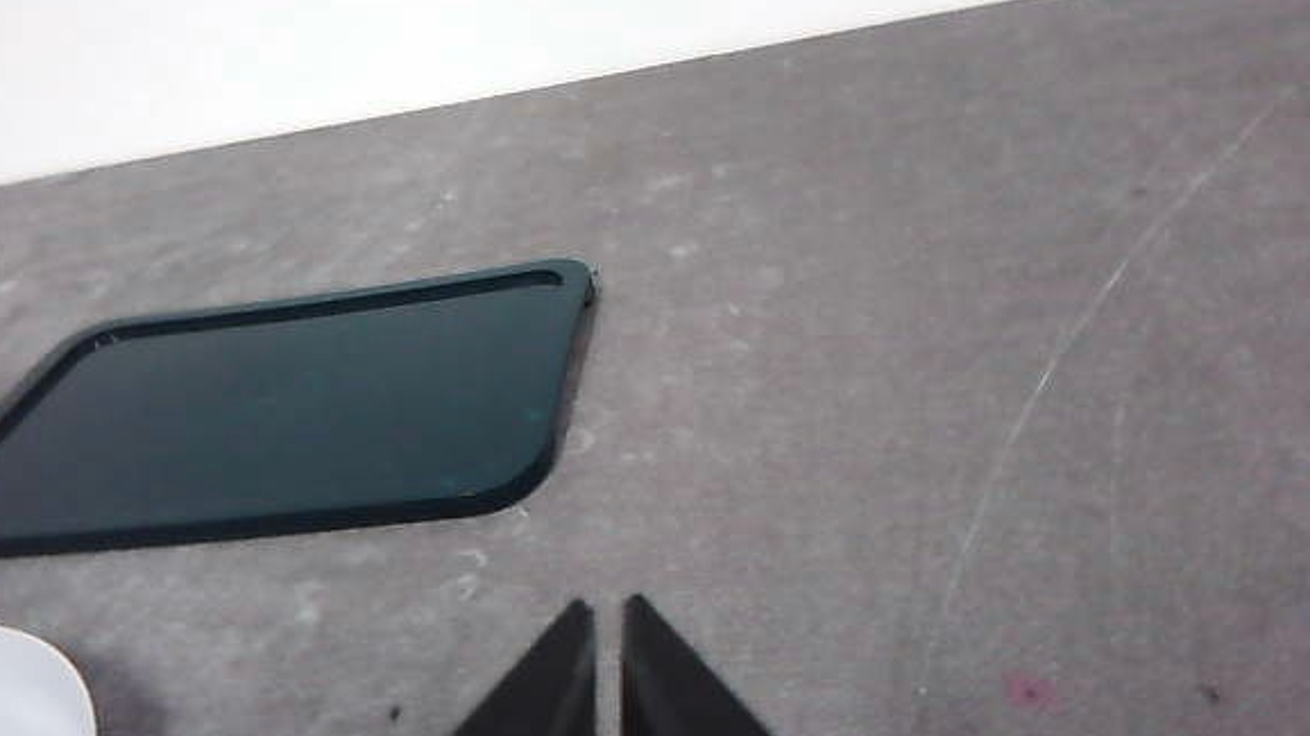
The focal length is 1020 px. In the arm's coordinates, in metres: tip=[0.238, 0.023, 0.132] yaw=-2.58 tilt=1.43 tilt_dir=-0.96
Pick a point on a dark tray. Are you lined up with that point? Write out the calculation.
Dark tray: at (268, 413)
Going straight down, the gripper lands: below the image
Gap right in the image ≈ -0.165 m
Gap up in the image ≈ 0.260 m
Image right, in the arm's axes = (cos(yaw), sin(yaw)) = (cos(-2.58), sin(-2.58)) = (-0.846, -0.533)
Image up, in the arm's axes = (-sin(yaw), cos(yaw)) = (0.533, -0.846)
Move = gap right * image right + gap up * image up = -0.165 * (-0.846, -0.533) + 0.260 * (0.533, -0.846) = (0.278, -0.132) m
New position = tip + move = (0.238, 0.023) + (0.278, -0.132) = (0.516, -0.109) m
Distance to move = sqrt(0.278^2 + (-0.132)^2) = 0.308 m
Lined up (within 0.02 m)? 0.308 >= 0.02, so no
